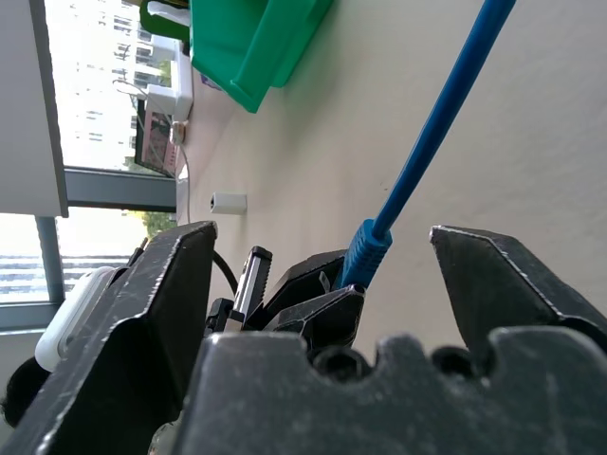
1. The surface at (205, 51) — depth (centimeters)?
31
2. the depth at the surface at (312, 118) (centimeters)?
28
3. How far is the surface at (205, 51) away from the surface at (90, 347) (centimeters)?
30
